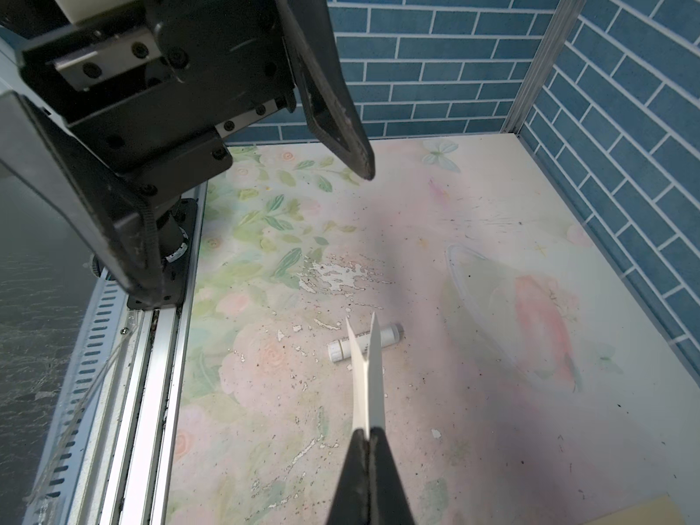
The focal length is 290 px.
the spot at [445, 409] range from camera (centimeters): 36.9
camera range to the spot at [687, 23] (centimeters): 42.0
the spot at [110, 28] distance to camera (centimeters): 12.4
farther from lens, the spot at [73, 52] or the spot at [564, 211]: spot at [564, 211]
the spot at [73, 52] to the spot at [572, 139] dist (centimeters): 77.8
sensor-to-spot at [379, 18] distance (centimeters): 56.3
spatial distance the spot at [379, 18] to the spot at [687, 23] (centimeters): 46.5
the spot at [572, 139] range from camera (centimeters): 61.4
